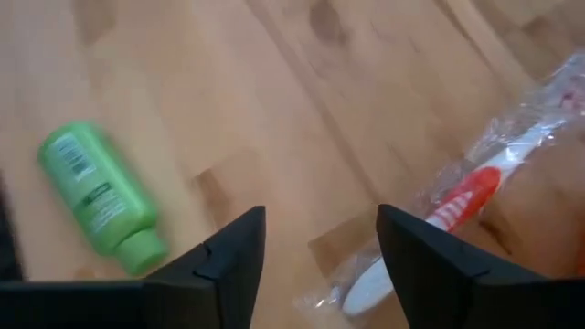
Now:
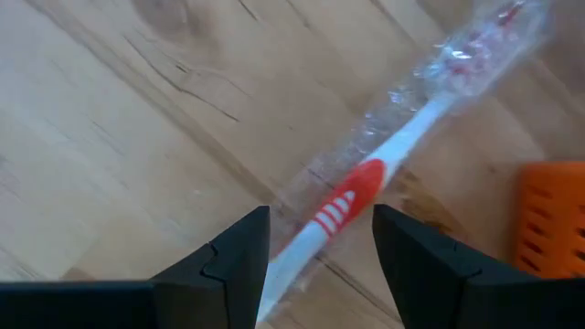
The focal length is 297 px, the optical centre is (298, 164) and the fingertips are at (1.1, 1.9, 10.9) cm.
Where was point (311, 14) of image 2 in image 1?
[422, 44]
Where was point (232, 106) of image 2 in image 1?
[350, 93]
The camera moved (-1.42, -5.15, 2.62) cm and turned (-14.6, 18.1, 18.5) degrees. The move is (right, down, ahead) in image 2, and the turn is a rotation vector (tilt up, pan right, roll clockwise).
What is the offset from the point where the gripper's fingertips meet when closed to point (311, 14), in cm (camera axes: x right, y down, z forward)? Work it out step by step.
Match in image 1: (422, 44)
Lens distortion: small
Without the rotation = (422, 44) rotated by (14.6, -18.1, -18.5) degrees = (273, -68)
Shift in y = -68 − 14 = -82 px
Pixels from centre = -68 − 164 = -232 px
Depth = (focal length × move down − pixels from centre × move ahead) / shift = (297 × (-5.15) − (-232) × 2.62) / (-82) = (-1529.55 − (-607.84)) / (-82) = -921.71 / (-82) = 11.2 cm
Right of the camera = (x − centre x) × depth / focal length = (311 − 298) × 11.2 / 297 = 0.5 cm
Down from the camera = (y − centre y) × depth / focal length = (14 − 164) × 11.2 / 297 = -5.7 cm
Offset = (right, down, depth) − fingertips = (0.5, -5.7, 11.2) − (1.1, 1.9, 10.9) = (-0.6, -7.6, 0.3) cm
Would closing now pinch that exact spot? no
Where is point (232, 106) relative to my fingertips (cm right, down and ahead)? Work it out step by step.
Match in image 1: (350, 93)
Lens distortion: small
Without the rotation = (350, 93) rotated by (14.6, -18.1, -18.5) degrees = (215, 7)
Shift in y = 7 − 106 = -99 px
Pixels from centre = 7 − 164 = -157 px
Depth = (focal length × move down − pixels from centre × move ahead) / shift = (297 × (-5.15) − (-157) × 2.62) / (-99) = (-1529.55 − (-411.34)) / (-99) = -1118.21 / (-99) = 11.3 cm
Right of the camera = (x − centre x) × depth / focal length = (232 − 298) × 11.3 / 297 = -2.5 cm
Down from the camera = (y − centre y) × depth / focal length = (106 − 164) × 11.3 / 297 = -2.2 cm
Offset = (right, down, depth) − fingertips = (-2.5, -2.2, 11.3) − (1.1, 1.9, 10.9) = (-3.6, -4.1, 0.4) cm
Would closing now pinch that exact spot? no
